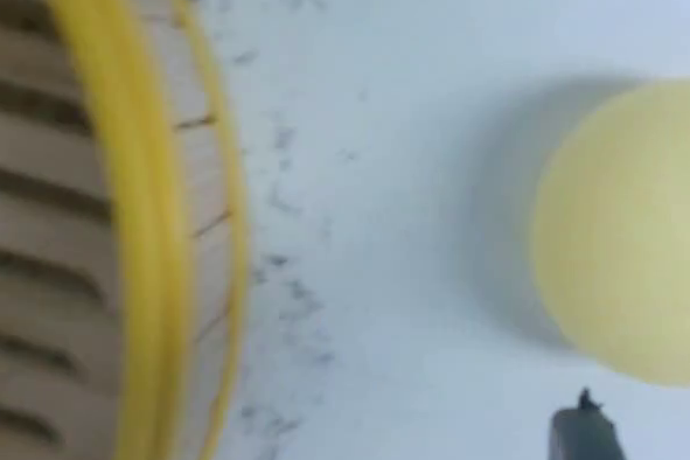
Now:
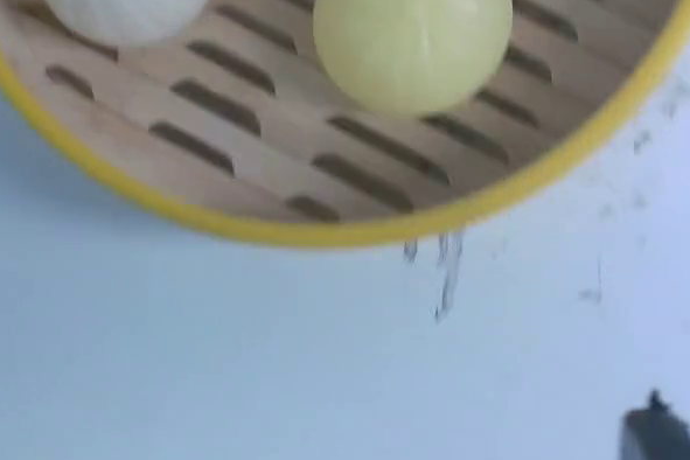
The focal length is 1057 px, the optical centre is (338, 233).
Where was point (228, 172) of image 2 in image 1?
out of view
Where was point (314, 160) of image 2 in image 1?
out of view
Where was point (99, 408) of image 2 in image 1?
out of view
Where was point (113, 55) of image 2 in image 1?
out of view
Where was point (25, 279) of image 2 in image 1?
out of view
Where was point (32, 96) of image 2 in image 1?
out of view
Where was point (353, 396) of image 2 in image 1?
out of view
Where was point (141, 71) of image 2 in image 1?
out of view
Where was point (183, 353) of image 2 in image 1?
out of view
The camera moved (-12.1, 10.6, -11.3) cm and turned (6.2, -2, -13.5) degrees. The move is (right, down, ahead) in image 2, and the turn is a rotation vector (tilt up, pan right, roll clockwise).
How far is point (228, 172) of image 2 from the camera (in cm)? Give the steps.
Match in image 1: out of view, so can't triangulate
Depth ≈ 32.1 cm
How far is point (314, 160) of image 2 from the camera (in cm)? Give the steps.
Match in image 1: out of view, so can't triangulate
Depth ≈ 31.9 cm
